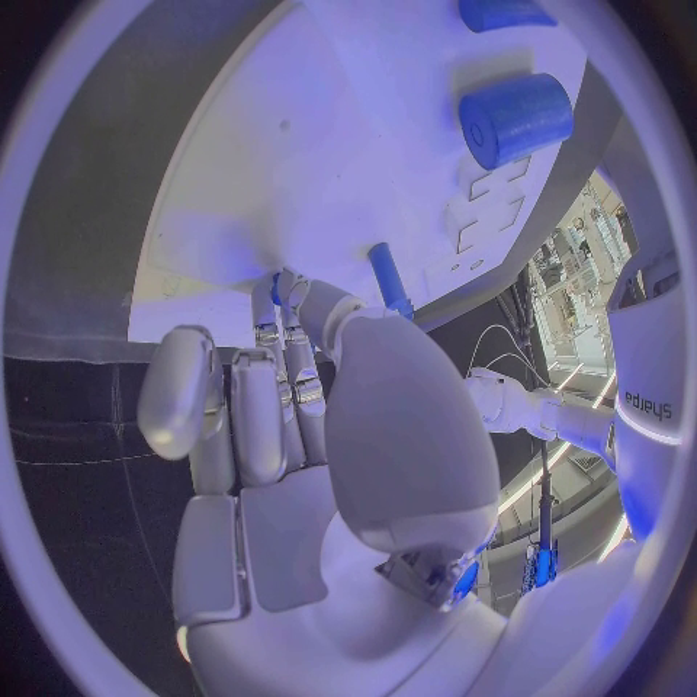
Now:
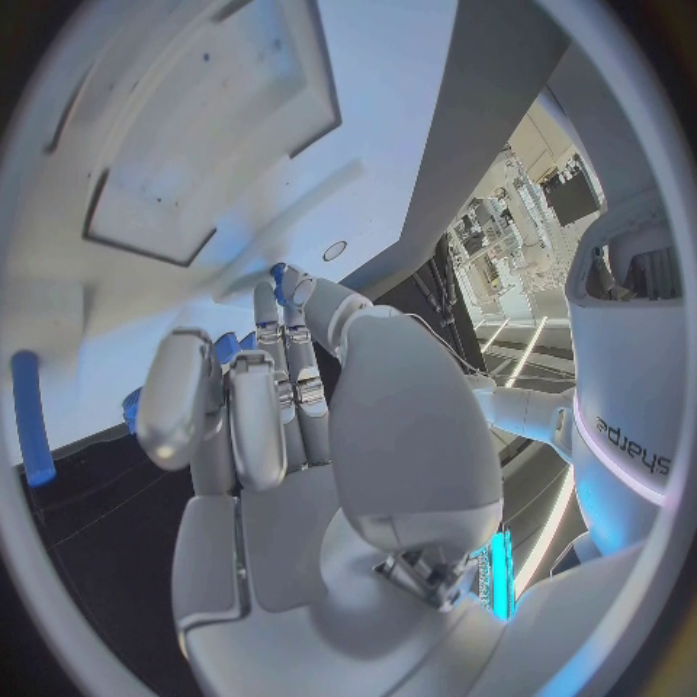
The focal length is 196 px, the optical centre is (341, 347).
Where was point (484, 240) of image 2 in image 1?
[562, 273]
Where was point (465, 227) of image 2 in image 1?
[543, 257]
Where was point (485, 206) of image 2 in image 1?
[564, 236]
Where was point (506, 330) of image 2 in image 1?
[578, 376]
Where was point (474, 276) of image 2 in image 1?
[550, 311]
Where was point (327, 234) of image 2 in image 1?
[476, 255]
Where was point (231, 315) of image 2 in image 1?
[417, 288]
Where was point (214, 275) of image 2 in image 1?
[436, 260]
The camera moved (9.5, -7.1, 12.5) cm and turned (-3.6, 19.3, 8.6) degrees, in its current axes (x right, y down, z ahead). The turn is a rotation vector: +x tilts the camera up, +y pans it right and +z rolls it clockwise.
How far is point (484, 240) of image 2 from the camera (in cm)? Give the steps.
Same point in image 1: (562, 273)
Lens distortion: too large to triangulate
Depth ~ 286.9 cm
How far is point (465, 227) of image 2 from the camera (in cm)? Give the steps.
Same point in image 1: (543, 257)
Lens distortion: too large to triangulate
Depth ~ 308.6 cm
